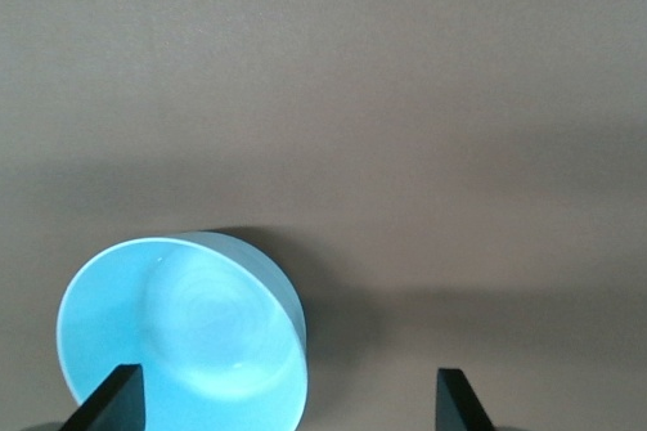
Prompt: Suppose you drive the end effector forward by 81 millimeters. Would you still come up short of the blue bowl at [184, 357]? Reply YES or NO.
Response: YES

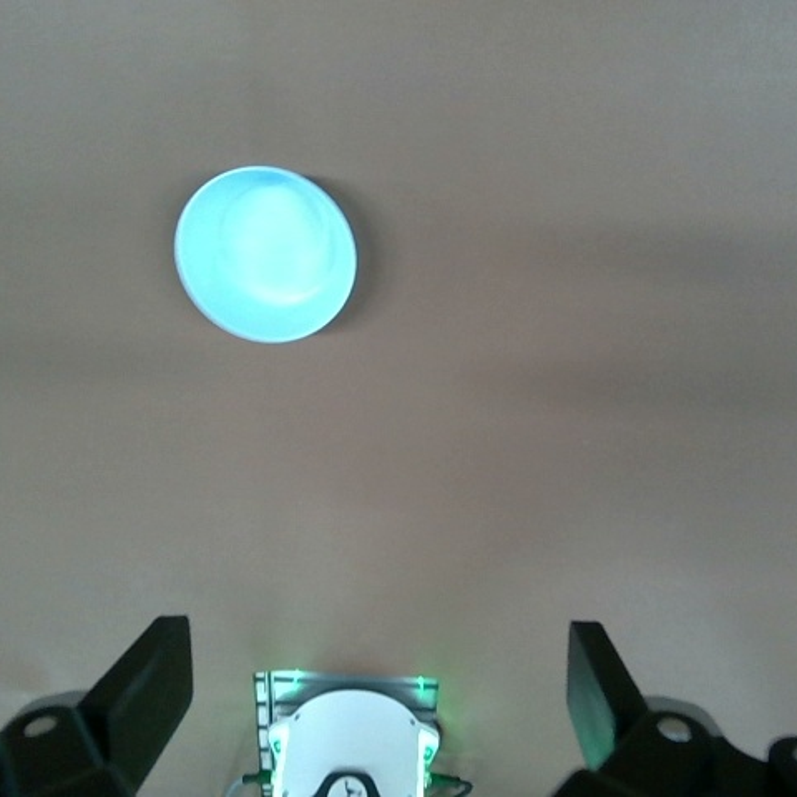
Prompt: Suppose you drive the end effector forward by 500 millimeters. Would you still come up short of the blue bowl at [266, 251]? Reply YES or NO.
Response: NO

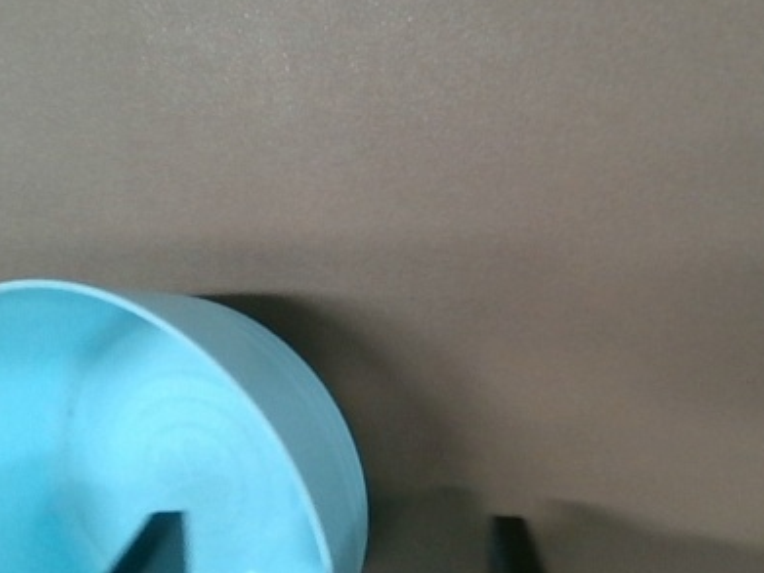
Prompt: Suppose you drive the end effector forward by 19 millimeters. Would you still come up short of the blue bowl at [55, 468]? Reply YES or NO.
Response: YES

